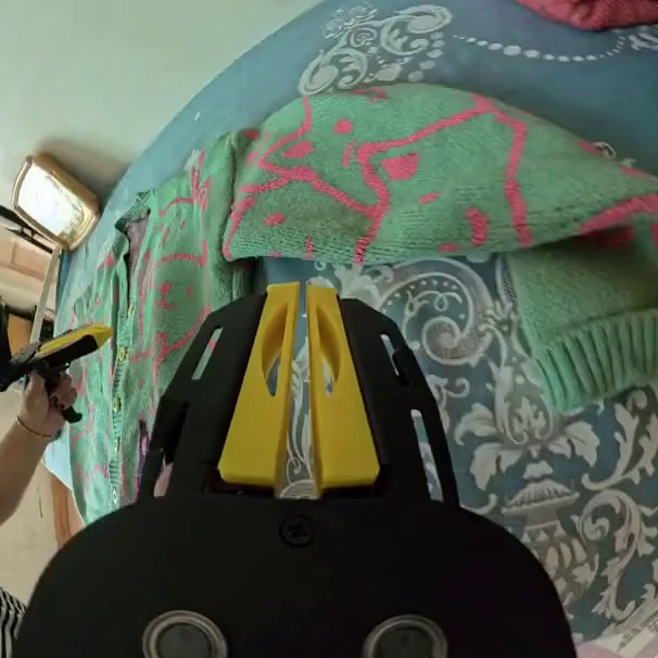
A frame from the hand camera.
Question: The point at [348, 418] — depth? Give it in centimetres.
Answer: 7.5

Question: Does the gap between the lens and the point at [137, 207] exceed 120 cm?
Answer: no

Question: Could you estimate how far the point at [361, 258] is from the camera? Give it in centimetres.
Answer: 23.5

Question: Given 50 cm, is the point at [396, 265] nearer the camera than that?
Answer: yes

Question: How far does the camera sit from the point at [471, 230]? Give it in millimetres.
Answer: 177

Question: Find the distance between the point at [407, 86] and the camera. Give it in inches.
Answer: 9.1

